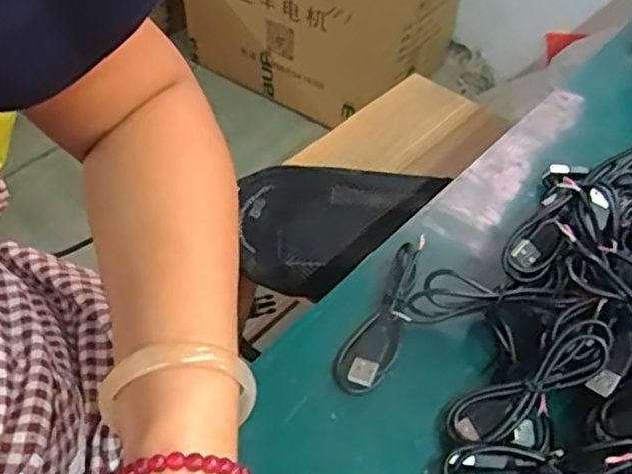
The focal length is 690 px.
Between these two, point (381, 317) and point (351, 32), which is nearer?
point (381, 317)

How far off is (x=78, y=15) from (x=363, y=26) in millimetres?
1168

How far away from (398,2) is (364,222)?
84.4 centimetres

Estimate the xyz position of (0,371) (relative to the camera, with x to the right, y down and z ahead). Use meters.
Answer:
(-0.158, 0.067, 0.343)

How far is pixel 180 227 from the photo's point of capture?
1.027 feet

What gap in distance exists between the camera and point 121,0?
11.05 inches

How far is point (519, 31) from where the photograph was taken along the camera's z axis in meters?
1.536

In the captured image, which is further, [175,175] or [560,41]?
[560,41]

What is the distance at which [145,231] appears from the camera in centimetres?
31.7

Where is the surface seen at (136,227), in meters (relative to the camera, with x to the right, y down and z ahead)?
(-0.084, -0.004, 0.322)

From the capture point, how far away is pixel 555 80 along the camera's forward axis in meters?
1.424

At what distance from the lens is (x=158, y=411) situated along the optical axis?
0.245m

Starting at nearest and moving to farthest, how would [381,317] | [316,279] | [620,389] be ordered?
1. [620,389]
2. [381,317]
3. [316,279]

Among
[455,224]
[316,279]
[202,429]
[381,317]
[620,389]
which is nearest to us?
[202,429]

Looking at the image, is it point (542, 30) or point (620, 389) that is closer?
point (620, 389)

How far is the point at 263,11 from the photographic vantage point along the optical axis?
147.4cm

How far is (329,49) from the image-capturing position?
1.447 m

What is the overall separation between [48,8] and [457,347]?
259mm

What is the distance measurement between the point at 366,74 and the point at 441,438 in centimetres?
119.5

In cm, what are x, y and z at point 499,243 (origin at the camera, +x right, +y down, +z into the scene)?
(10.9, 0.4, 41.2)

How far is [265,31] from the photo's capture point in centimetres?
149.8

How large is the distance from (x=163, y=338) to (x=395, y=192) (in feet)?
1.344

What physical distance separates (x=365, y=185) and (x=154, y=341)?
407 millimetres
